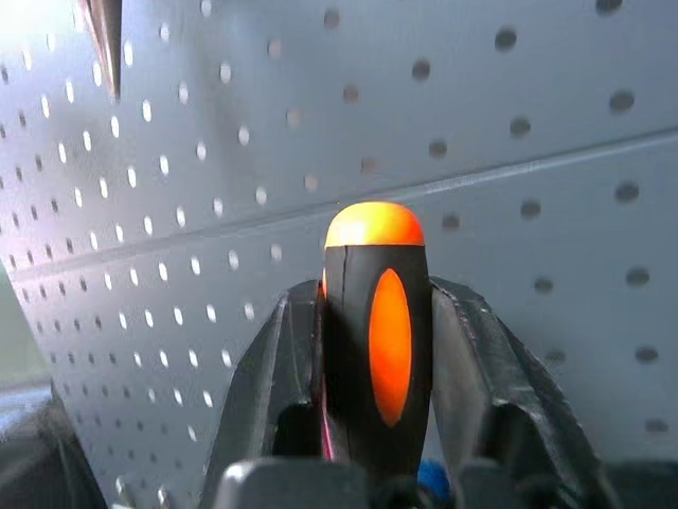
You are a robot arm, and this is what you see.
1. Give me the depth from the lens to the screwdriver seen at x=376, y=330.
About 83 millimetres.
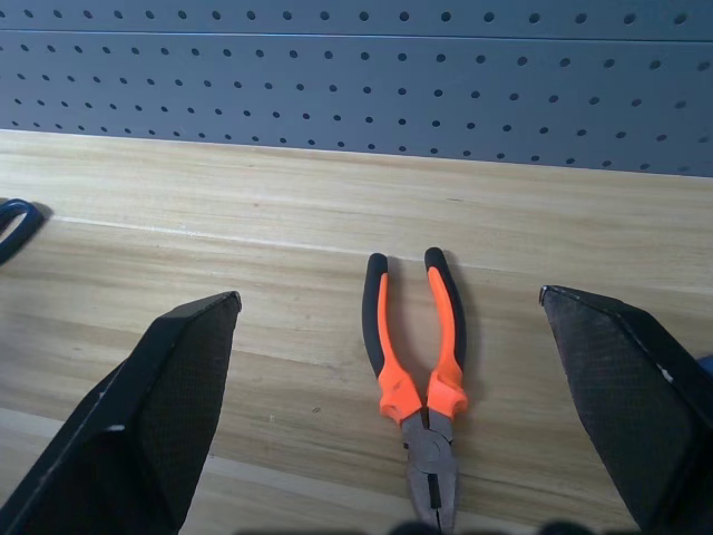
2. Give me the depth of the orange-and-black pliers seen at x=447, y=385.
About 204 millimetres.
